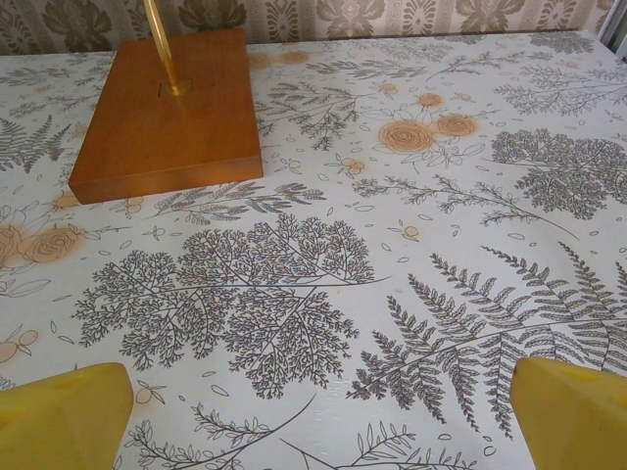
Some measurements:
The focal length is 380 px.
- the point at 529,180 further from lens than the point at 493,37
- no
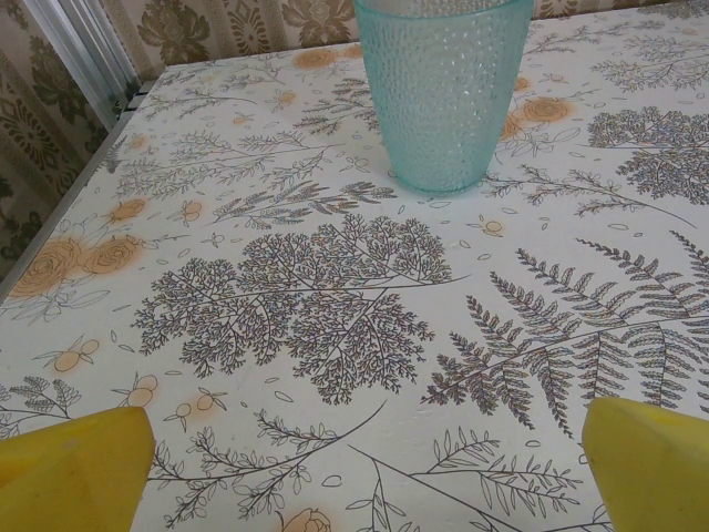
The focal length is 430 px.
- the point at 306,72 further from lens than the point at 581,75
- yes
